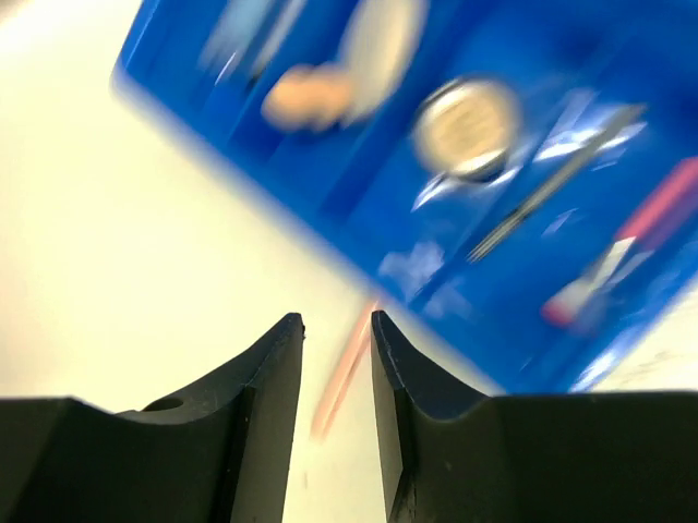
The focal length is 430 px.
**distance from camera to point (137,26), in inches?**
Approx. 10.9 inches

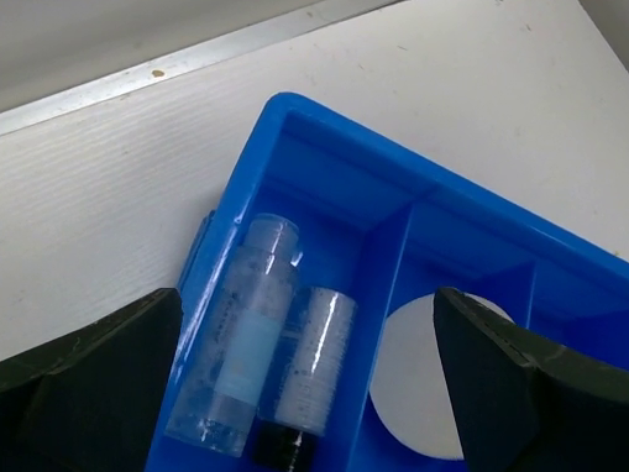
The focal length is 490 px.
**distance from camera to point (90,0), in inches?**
Approx. 9.9 inches

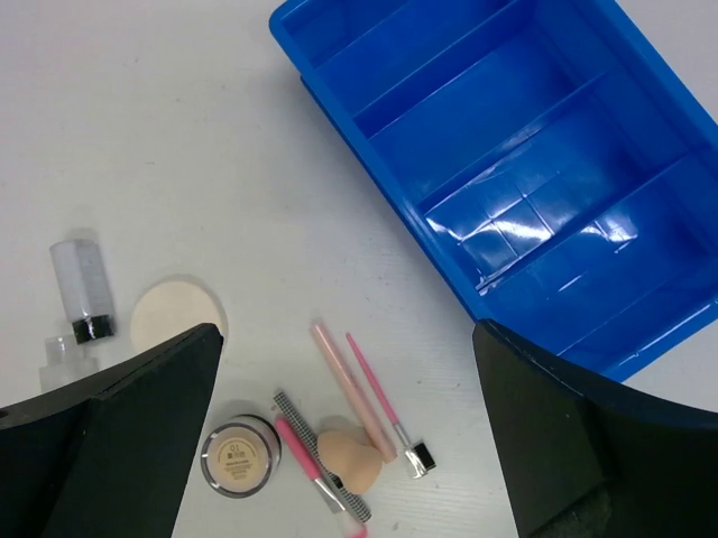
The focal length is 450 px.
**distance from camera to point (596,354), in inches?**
Approx. 12.4 inches

